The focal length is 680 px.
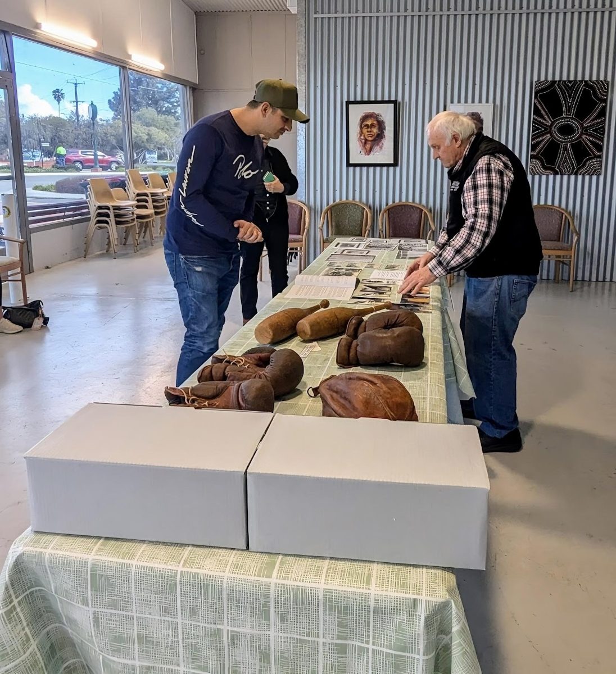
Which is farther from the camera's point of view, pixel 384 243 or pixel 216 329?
pixel 384 243

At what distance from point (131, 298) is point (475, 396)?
4809mm

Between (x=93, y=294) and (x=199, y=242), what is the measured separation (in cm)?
464

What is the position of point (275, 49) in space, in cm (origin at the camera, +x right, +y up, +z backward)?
(-63, 552, -1306)

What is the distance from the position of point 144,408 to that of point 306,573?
0.50m

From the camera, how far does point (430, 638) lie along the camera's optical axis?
1084 millimetres

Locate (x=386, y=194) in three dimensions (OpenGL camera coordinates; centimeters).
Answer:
(92, 166, -796)

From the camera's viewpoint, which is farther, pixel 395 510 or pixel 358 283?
pixel 358 283

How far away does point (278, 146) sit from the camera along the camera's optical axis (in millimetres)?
13531

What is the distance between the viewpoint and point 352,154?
310 inches

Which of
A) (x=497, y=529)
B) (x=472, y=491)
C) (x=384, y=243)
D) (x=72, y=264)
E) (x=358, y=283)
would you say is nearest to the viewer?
(x=472, y=491)

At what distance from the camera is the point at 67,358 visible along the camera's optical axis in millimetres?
4852

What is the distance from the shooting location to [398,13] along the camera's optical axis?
741 centimetres

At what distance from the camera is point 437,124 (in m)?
2.89

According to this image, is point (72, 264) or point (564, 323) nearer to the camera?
point (564, 323)

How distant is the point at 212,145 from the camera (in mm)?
2645

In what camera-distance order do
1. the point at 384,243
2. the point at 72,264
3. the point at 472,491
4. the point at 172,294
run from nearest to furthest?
the point at 472,491
the point at 384,243
the point at 172,294
the point at 72,264

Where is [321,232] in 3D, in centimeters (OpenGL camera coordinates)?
(16, 119, -774)

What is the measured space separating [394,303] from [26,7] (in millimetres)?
7135

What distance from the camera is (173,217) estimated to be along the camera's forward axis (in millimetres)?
2828

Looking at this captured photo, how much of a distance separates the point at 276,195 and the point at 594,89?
4.23m

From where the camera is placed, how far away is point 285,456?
114 centimetres

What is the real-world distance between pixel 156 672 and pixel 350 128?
23.9 ft
